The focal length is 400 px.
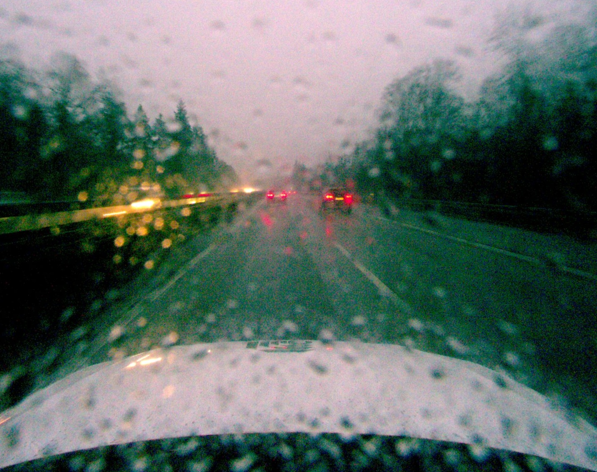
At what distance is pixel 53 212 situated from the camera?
6.67m

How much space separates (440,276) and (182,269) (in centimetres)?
469

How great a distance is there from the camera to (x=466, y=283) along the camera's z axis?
665 centimetres

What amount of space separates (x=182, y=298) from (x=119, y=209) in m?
5.82

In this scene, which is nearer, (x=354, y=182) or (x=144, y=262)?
(x=144, y=262)

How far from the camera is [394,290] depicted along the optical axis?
627 cm

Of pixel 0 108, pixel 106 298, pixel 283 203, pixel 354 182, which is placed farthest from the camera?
pixel 0 108

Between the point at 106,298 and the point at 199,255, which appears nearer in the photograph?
the point at 106,298

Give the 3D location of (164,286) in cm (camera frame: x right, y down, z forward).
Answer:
(-216, 79, 650)

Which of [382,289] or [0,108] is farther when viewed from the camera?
[0,108]

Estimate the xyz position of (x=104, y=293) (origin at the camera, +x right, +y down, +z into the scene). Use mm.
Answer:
(-2983, 865, 6148)

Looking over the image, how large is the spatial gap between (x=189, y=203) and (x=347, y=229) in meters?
10.3

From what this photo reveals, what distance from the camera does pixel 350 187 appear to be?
24459 millimetres

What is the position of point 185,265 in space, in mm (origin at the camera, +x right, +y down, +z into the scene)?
(-2415, 605, 8549)

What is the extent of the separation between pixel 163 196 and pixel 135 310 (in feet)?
60.5

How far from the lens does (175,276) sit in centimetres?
724

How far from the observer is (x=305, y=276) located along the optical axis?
706 cm

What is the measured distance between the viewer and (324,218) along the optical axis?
80.7 feet

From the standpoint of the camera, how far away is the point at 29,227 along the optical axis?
6414mm

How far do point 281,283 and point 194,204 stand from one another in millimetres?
13886

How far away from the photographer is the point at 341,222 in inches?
971

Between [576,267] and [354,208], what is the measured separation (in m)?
16.9

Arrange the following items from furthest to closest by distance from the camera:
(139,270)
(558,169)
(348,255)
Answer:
(558,169)
(348,255)
(139,270)
